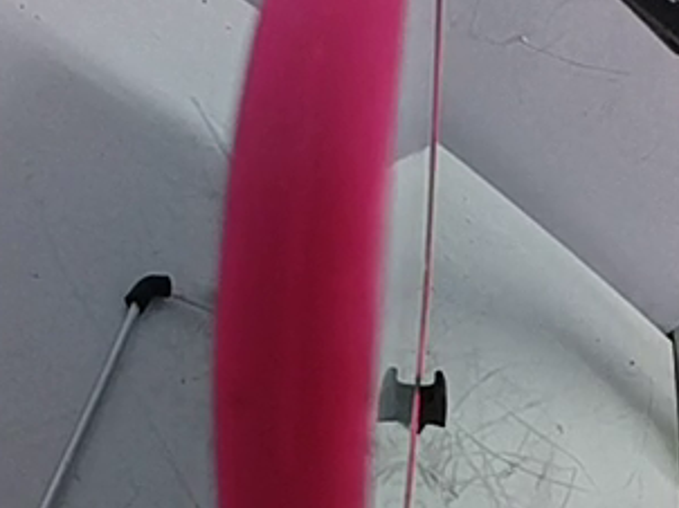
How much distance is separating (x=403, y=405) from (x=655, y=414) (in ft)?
0.883

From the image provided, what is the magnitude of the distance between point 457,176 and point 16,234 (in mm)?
385

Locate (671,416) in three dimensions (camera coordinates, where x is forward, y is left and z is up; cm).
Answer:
(57.7, -27.3, -12.9)

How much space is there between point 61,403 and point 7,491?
48 mm

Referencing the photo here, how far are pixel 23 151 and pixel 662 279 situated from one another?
566 mm

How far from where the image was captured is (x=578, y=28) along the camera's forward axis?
59.9cm

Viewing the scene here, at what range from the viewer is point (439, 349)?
18.18 inches

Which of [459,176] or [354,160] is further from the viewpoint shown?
[459,176]

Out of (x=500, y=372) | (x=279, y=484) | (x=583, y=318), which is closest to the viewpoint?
(x=279, y=484)

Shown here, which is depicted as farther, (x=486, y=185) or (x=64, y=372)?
(x=486, y=185)

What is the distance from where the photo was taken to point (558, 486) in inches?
17.24

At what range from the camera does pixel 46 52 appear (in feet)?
1.472

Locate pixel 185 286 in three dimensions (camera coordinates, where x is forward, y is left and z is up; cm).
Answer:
(38.3, 7.8, -1.6)

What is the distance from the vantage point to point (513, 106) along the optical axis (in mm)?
646

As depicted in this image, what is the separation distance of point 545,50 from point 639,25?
3.28 inches

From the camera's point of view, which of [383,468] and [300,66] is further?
[383,468]

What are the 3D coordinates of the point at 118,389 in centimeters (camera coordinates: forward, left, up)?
(32.0, 9.7, -5.8)

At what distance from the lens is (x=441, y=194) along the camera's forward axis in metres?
0.594

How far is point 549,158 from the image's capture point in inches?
25.90

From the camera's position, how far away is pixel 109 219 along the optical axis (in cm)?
38.5

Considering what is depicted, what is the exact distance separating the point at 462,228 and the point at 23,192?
330 mm

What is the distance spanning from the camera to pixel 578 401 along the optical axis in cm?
51.1

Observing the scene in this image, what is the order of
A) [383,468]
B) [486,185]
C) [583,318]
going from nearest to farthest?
[383,468], [583,318], [486,185]
